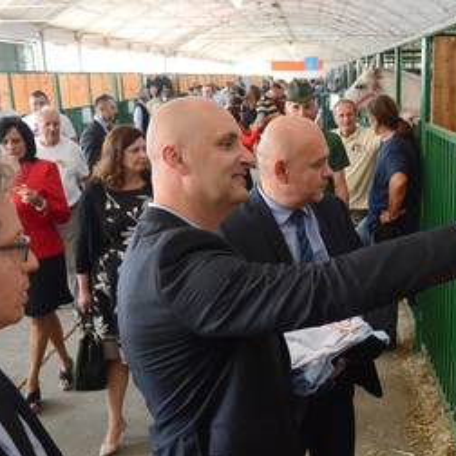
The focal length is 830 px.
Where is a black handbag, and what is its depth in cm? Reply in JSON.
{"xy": [89, 361], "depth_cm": 350.3}
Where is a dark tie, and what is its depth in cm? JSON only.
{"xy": [15, 429], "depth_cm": 161.2}
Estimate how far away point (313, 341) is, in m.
2.486
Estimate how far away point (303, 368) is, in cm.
240.9
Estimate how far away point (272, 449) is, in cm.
191.2
